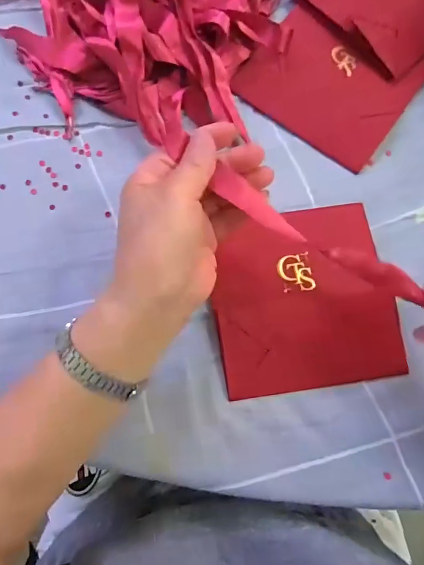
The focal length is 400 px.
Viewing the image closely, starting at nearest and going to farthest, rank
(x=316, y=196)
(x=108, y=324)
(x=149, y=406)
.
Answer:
1. (x=108, y=324)
2. (x=149, y=406)
3. (x=316, y=196)

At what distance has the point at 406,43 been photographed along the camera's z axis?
0.379m

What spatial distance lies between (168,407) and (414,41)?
397 mm

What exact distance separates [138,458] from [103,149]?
0.835 ft

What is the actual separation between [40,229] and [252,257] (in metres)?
0.179

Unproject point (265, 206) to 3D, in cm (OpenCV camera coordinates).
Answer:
(3.4, -5.1, 26.6)

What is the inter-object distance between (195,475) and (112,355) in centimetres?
13.9

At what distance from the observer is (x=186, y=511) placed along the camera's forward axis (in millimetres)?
371

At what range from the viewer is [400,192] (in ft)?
1.187

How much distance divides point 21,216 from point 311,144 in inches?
10.44

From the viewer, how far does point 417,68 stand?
1.249ft

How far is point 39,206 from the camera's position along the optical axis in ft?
1.053

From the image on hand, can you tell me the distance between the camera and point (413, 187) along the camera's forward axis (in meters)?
0.363

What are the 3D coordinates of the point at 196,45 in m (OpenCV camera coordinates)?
(-0.014, -0.199, 0.315)

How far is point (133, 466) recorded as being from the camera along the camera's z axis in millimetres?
303

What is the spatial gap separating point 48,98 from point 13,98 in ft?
0.108

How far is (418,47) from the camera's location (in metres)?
0.379

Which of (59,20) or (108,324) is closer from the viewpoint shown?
(108,324)

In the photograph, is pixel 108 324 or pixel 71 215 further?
pixel 71 215

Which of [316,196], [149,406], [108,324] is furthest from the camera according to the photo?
[316,196]

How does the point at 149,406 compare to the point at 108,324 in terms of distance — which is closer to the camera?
the point at 108,324

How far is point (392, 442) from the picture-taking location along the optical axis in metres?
0.322

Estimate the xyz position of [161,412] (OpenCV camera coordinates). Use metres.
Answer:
(-0.040, 0.097, 0.307)
